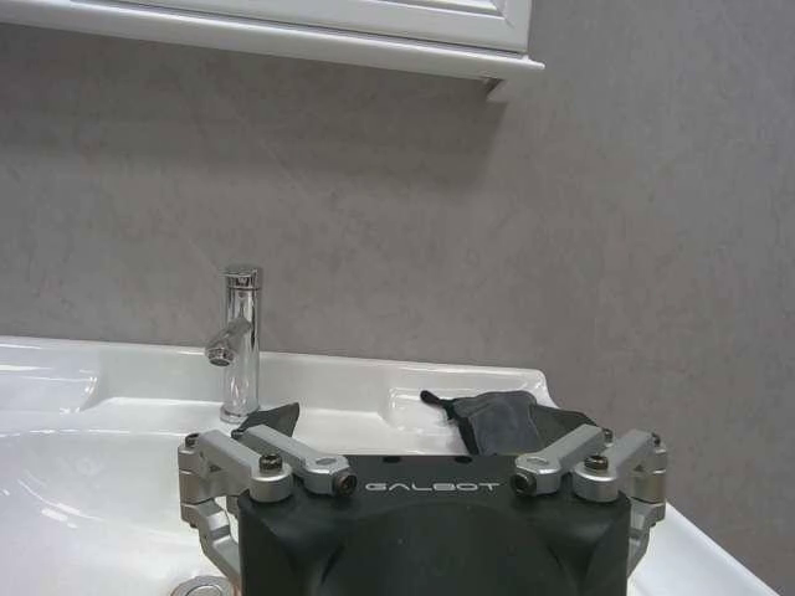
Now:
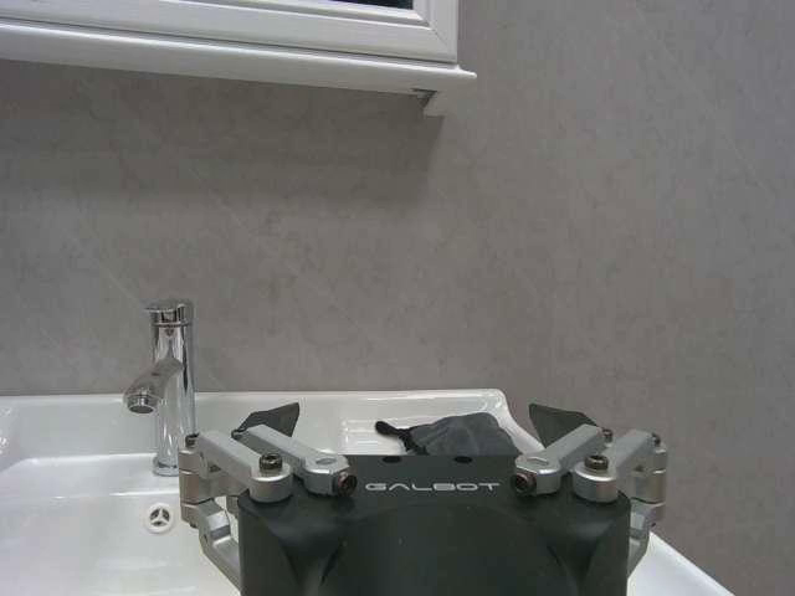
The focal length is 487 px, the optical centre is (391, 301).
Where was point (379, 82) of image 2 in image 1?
[449, 70]
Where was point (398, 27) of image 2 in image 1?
[471, 16]
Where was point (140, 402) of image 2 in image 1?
[219, 356]
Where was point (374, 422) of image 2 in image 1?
[419, 391]
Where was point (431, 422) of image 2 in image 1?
[473, 396]
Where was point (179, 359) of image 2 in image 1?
[249, 320]
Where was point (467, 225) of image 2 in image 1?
[522, 210]
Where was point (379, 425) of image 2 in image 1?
[424, 394]
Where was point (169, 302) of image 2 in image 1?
[242, 267]
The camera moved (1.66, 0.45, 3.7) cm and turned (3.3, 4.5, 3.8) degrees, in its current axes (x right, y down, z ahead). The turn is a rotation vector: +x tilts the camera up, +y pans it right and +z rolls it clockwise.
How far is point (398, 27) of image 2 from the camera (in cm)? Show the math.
Match in image 1: (471, 16)
Lens distortion: small
Without the rotation = (471, 16) rotated by (-3.3, -4.5, -3.8) degrees = (413, 51)
Parallax in y = 51 - 27 = 24 px
Pixels from centre = 51 - 301 = -250 px
Depth = (focal length × move down - pixels from centre × move ahead) / parallax = (487 × 0.45 - (-250) × 3.7) / 24 = (219.15 - (-925)) / 24 = 1144.15 / 24 = 47.7 cm
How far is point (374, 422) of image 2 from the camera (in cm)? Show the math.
Match in image 1: (419, 391)
Lens distortion: small
Without the rotation = (419, 391) rotated by (-3.3, -4.5, -3.8) degrees = (388, 419)
Parallax in x = 388 - 374 = 14 px
Pixels from centre = 388 - 391 = -3 px
Depth = (focal length × move right - pixels from centre × move ahead) / parallax = (487 × 1.66 - (-3) × 3.7) / 14 = (808.42 - (-11.1)) / 14 = 819.52 / 14 = 58.5 cm
